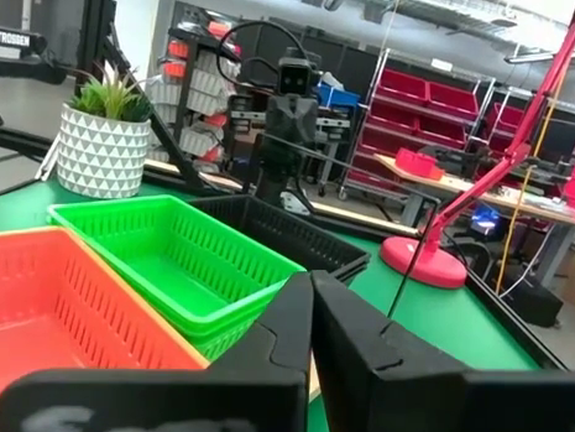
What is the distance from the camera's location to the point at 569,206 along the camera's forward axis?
8.957 ft

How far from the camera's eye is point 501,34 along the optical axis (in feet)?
14.811

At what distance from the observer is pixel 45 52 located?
851 mm

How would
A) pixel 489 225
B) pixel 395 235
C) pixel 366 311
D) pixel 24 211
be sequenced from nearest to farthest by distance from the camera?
pixel 366 311 < pixel 24 211 < pixel 395 235 < pixel 489 225

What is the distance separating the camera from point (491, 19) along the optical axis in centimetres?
445.0

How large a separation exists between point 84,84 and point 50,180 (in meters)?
0.161

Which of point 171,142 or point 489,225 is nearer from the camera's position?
point 171,142

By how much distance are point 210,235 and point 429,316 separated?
338 millimetres

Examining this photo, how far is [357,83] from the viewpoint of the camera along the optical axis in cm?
417.9

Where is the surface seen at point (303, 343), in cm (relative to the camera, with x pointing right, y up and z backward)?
(0.3, -2.1, -6.6)

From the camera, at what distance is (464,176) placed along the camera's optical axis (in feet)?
10.674

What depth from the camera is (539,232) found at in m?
3.531

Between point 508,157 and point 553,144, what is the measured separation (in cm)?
364.6

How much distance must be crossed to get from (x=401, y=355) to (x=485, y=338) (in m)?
0.531

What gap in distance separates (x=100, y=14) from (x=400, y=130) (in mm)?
3608

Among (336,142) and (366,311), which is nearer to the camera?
(366,311)

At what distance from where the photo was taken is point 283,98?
1.882ft

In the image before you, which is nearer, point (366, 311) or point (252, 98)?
point (366, 311)

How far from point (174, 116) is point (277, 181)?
2.210 m

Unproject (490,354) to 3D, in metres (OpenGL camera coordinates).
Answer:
(0.241, -0.165, -0.484)

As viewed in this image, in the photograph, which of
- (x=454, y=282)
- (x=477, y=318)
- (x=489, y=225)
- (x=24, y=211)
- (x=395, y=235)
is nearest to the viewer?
(x=24, y=211)

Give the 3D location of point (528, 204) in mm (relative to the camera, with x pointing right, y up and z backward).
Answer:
(1527, 70, -2592)

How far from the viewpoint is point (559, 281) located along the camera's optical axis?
3430mm
